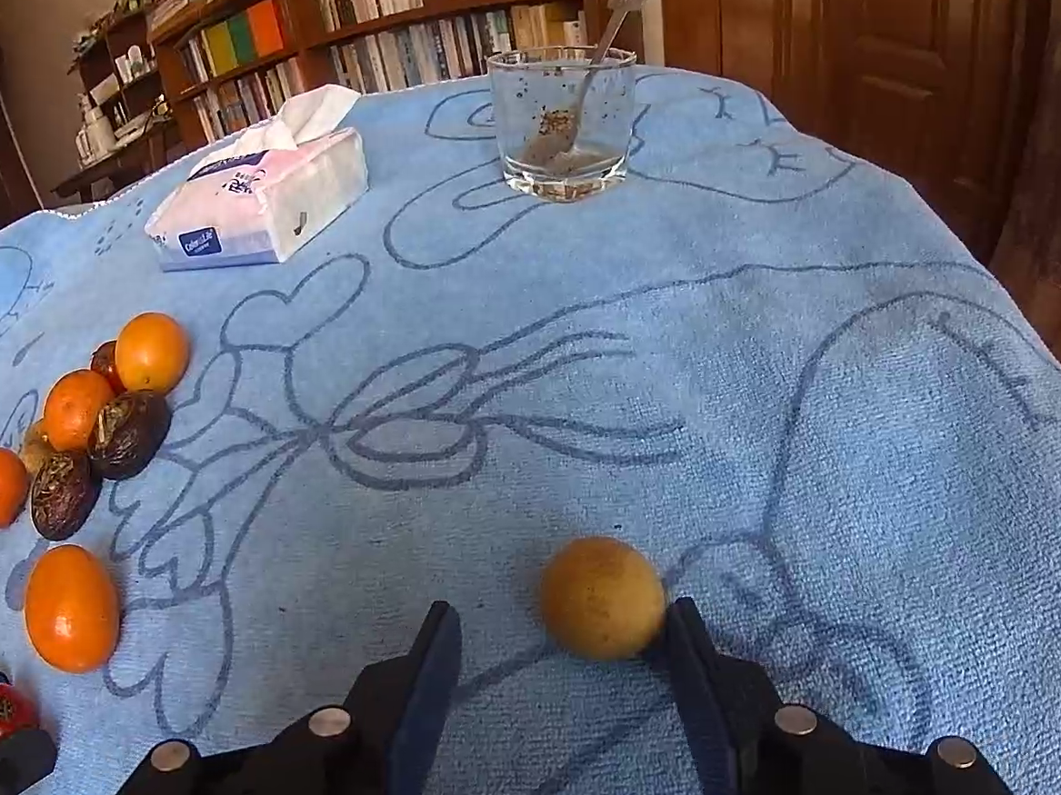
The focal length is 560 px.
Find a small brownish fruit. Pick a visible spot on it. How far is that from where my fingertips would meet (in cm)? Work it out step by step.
Where the fingertips would meet: at (566, 625), depth ≈ 12.9 cm
Small brownish fruit: at (605, 600), depth ≈ 11.0 cm
Ahead = object depth - fingertip depth = 11.0 - 12.9 = -1.9 cm
Right of the fingertips ≈ 0.7 cm
Down from the fingertips ≈ -1.1 cm
Total distance = sqrt(ahead^2 + right^2 + down^2) = sqrt((-1.9)^2 + 0.7^2 + (-1.1)^2) = 2.3 cm
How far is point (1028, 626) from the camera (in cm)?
9.0
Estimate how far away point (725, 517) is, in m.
0.138
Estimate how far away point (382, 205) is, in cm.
27.5
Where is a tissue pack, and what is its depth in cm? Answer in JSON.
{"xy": [246, 210], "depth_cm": 23.1}
